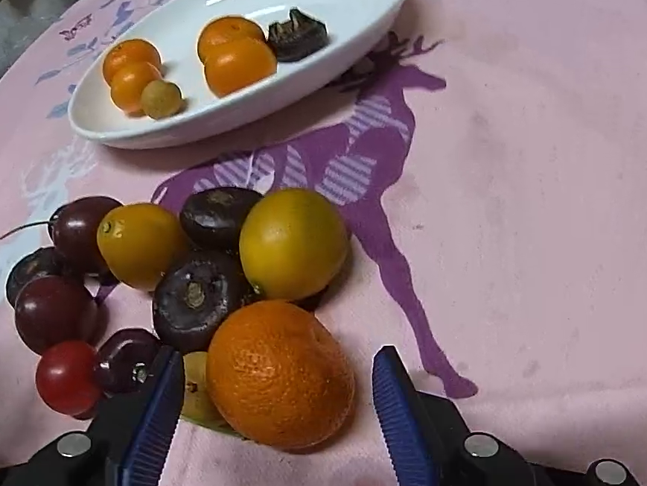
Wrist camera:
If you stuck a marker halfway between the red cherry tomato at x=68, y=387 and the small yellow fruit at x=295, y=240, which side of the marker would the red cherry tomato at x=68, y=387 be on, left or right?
Left.

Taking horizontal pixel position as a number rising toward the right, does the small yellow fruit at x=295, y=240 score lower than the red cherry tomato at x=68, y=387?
No.

